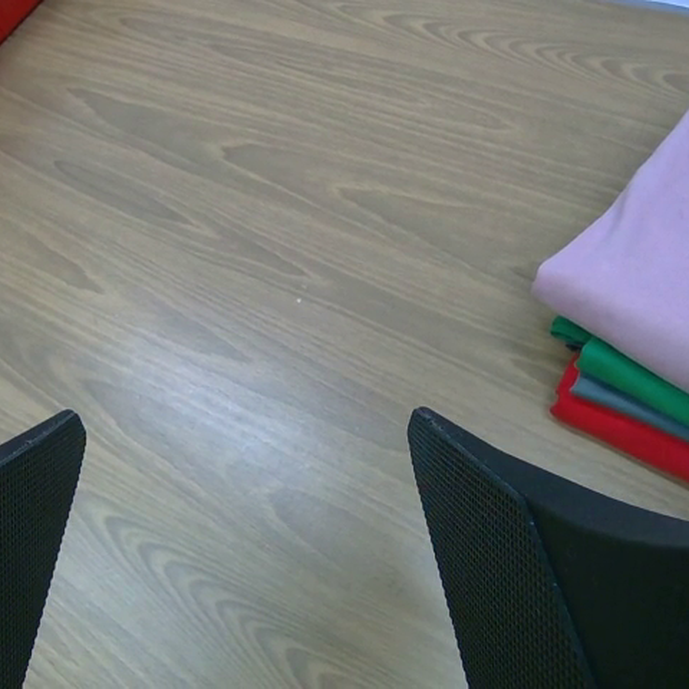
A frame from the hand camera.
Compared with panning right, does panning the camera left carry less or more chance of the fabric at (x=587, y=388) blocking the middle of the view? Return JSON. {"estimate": "less"}
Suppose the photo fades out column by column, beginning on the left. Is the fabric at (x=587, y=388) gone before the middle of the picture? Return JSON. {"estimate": "no"}
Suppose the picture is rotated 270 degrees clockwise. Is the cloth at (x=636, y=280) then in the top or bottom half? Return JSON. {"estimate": "top"}
